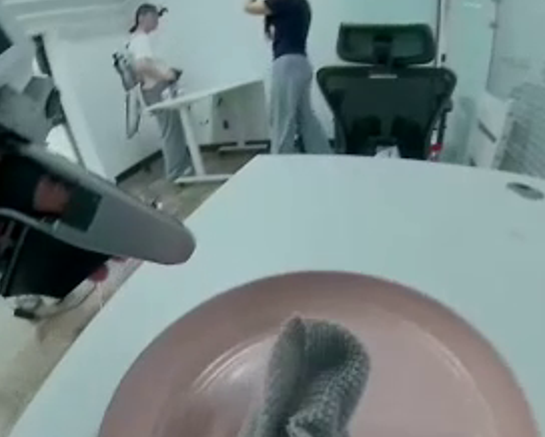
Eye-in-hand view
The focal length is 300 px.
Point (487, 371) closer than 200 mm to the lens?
Yes.

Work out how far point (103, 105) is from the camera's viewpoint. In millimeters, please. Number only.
3157

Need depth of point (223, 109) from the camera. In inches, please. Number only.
132.1

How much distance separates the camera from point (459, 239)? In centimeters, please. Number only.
28.6

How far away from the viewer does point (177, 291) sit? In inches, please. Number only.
10.6

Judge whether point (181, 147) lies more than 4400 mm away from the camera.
No.

